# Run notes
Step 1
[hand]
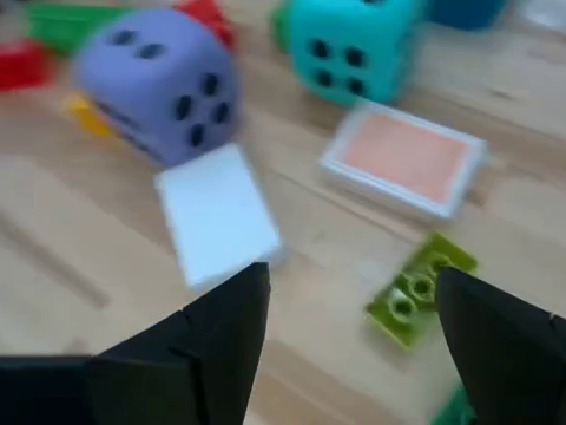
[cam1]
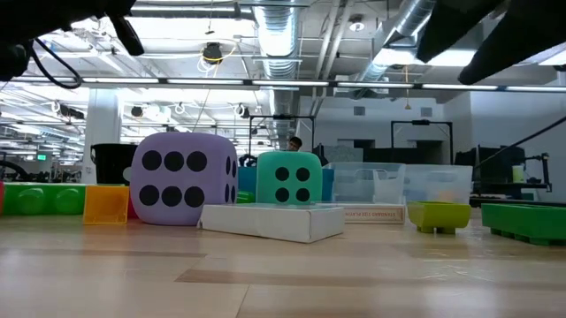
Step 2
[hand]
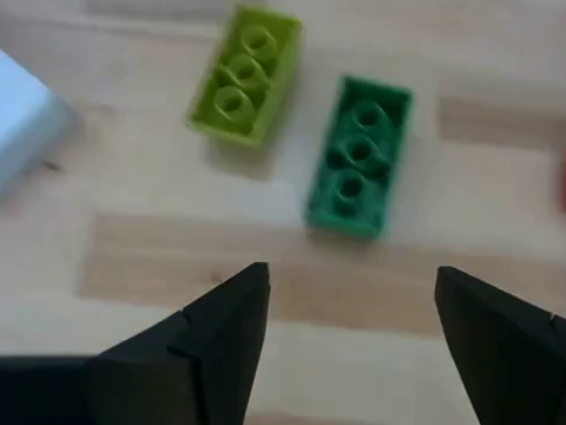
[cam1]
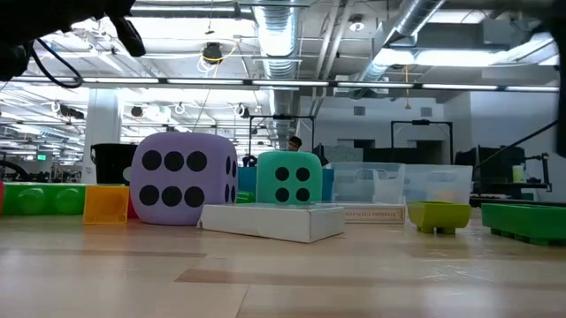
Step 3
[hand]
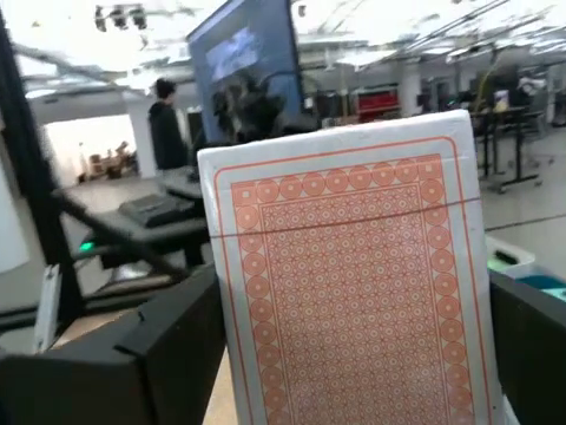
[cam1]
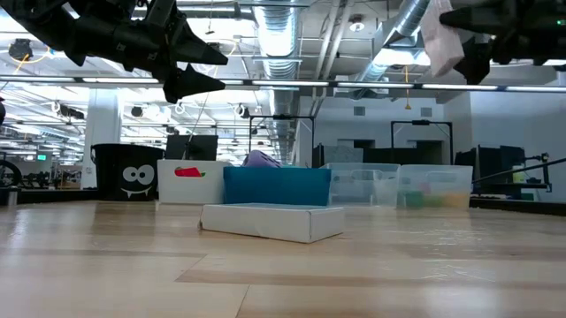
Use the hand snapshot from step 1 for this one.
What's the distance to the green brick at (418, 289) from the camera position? 0.202 meters
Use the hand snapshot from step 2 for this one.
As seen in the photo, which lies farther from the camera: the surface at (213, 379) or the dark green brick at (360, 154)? the dark green brick at (360, 154)
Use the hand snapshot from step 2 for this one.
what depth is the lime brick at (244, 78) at 0.172 meters
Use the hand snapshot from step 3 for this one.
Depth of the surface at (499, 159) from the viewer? 4.838 meters
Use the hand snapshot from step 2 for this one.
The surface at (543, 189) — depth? 0.167 meters
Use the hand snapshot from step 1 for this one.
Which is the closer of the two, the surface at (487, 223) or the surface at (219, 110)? the surface at (487, 223)
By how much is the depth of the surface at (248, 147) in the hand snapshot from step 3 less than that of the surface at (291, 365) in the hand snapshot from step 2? 0.062 meters
